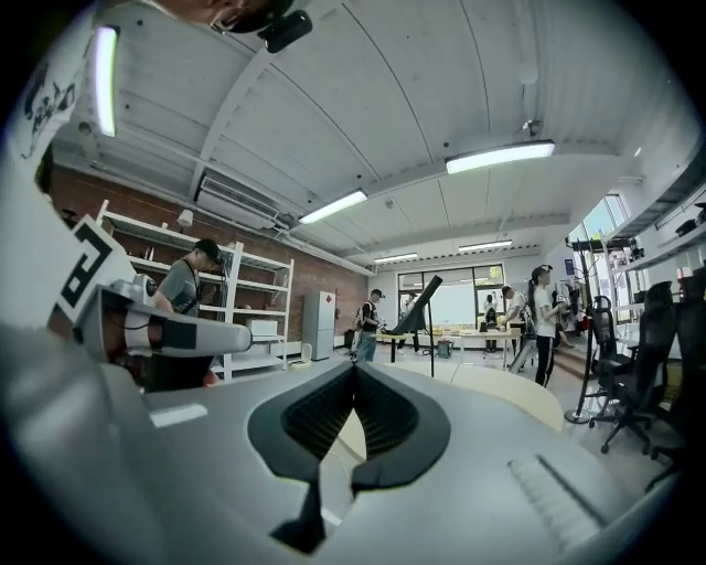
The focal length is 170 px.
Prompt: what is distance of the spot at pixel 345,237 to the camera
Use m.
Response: 3.610m or so.

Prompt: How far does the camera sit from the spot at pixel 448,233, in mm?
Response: Estimated at 2939mm.

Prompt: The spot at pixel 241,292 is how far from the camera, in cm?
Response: About 241.3cm.

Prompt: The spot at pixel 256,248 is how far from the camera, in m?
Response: Depth: 2.725m.

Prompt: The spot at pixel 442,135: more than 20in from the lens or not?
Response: yes

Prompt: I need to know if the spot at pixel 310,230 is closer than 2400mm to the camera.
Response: no

